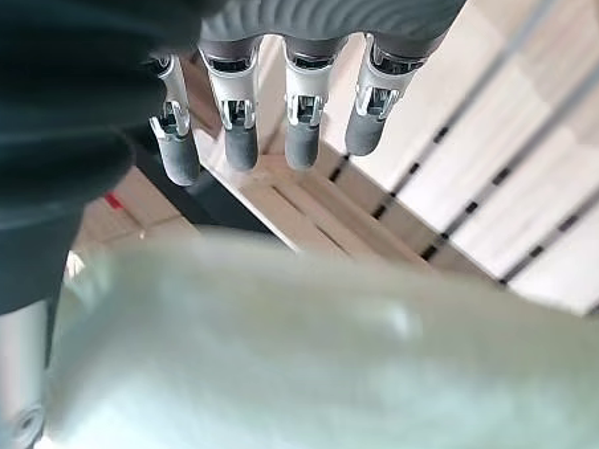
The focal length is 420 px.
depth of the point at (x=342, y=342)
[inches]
4.2 inches
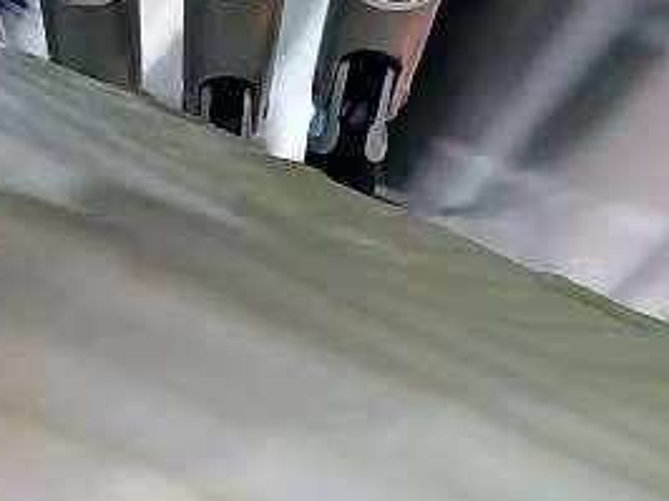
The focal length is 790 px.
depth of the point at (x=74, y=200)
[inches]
4.3 inches
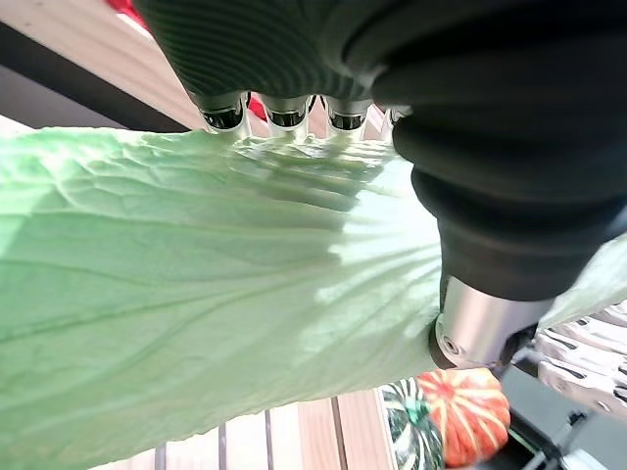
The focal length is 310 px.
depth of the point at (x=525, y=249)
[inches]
2.5 inches
